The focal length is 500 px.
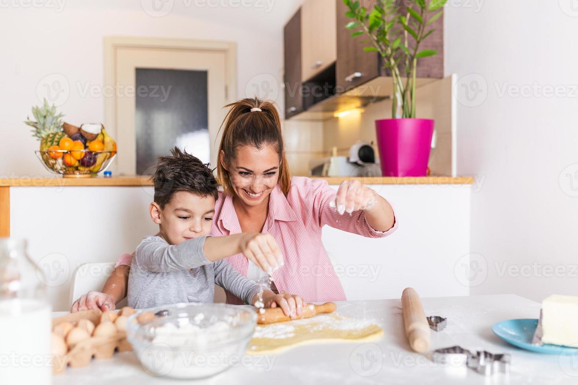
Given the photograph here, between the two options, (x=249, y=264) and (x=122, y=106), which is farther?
(x=122, y=106)

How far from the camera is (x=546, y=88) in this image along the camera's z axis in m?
1.60

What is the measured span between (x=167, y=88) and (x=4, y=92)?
116 cm

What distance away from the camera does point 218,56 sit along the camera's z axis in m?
4.07

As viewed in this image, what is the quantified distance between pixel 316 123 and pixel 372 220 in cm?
311

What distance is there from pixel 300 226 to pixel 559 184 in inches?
31.5

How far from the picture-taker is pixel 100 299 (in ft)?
3.77

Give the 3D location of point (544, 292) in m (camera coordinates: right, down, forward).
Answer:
(0.81, 0.32, 1.60)

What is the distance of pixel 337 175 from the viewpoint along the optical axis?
2.77 m

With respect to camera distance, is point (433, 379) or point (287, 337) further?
point (287, 337)

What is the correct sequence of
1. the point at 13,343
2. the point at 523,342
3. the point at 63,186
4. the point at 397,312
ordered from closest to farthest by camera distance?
the point at 13,343 < the point at 523,342 < the point at 397,312 < the point at 63,186

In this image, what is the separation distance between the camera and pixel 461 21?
6.91 ft

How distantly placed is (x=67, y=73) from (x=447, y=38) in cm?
284

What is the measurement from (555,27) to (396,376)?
1.31 metres

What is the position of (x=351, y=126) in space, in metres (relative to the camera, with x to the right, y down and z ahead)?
(0.43, -0.46, 3.51)

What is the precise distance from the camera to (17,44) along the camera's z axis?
371cm

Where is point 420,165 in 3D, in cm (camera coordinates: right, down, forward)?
(53, -11, 204)

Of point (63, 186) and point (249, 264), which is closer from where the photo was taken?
point (249, 264)

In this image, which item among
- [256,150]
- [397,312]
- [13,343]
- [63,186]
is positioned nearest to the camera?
[13,343]

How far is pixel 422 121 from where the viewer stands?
200 centimetres

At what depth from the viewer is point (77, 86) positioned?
3.83m

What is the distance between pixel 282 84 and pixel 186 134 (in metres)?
0.89

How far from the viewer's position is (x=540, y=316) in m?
0.86
